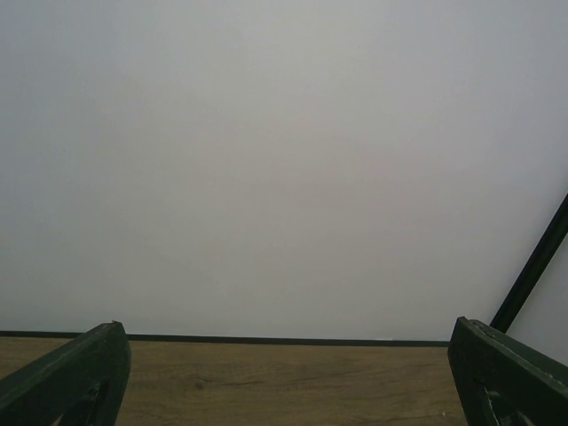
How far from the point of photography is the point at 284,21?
47.2cm

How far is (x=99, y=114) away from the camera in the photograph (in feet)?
1.488

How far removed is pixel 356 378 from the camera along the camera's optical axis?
0.634 meters

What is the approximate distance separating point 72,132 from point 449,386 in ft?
2.594

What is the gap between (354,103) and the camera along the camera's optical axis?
551 mm

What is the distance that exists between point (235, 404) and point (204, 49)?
0.504 meters

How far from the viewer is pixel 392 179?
0.632m

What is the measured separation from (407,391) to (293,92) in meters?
0.566

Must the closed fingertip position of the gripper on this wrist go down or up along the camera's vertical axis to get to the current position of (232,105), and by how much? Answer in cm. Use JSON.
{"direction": "up", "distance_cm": 19.4}

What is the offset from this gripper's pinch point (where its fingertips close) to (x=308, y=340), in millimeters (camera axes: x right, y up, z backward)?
(43, -224, -628)

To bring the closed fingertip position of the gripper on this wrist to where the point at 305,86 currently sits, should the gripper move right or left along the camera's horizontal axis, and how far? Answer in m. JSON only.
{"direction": "right", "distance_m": 0.026}

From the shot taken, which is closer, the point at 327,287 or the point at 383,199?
the point at 383,199

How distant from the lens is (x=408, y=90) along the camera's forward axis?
0.569m

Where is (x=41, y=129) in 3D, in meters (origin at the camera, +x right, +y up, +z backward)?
(-0.317, 0.112, -0.442)

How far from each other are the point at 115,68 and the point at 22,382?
0.466 meters

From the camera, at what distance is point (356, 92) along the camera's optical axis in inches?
21.42

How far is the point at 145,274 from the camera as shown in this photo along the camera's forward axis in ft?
1.854

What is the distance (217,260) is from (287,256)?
12.6 cm

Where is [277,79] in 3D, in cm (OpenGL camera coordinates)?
(-1.5, 19.7, -50.1)

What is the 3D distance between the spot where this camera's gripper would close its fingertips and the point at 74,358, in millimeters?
51

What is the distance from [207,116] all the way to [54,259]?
1.024ft

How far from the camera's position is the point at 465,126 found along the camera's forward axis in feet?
2.073

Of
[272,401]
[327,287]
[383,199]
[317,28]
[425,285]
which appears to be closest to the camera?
[317,28]

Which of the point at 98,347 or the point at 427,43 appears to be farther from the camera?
the point at 427,43

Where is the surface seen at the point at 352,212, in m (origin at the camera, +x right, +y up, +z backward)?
(0.119, 0.006, -0.635)

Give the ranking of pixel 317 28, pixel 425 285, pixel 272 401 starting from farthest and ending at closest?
pixel 425 285, pixel 272 401, pixel 317 28

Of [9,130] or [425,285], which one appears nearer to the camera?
[9,130]
